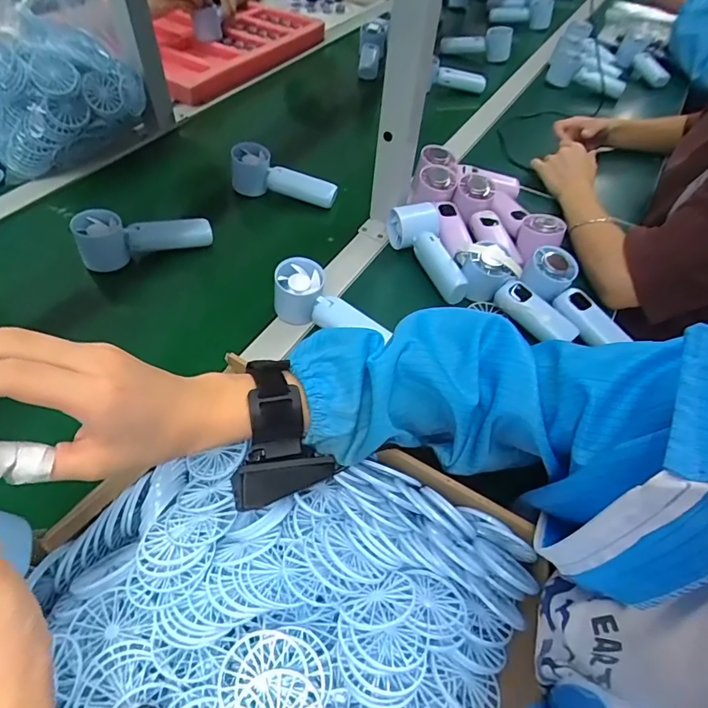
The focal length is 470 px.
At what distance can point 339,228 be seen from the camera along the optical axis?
712mm

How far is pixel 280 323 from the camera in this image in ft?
1.773

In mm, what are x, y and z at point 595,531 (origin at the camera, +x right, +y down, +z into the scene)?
(108, 80, 210)

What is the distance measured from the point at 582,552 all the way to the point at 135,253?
0.586 m

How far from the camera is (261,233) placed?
0.723m

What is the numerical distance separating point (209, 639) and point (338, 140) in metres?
1.176

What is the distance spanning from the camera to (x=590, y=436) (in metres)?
0.284

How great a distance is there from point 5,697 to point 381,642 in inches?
7.53

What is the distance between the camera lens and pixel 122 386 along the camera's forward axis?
245mm

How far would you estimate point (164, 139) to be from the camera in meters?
0.836

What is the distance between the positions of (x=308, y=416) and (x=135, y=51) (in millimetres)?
654

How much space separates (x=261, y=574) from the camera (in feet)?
1.016

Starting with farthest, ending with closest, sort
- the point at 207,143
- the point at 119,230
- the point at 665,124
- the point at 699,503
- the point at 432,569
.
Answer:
the point at 207,143 → the point at 665,124 → the point at 119,230 → the point at 432,569 → the point at 699,503

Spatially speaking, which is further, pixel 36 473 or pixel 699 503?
pixel 36 473

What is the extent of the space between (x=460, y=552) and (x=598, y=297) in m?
0.383

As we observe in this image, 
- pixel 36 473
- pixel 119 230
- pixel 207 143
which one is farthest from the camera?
pixel 207 143

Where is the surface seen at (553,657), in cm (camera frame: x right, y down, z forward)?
(11.2, 17.1, 26.3)

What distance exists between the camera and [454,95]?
962mm

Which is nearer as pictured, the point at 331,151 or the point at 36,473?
the point at 36,473

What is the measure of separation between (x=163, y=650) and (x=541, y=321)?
461mm

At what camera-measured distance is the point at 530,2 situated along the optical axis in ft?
4.491

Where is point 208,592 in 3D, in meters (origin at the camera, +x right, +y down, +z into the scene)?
(-0.094, 0.154, 0.302)
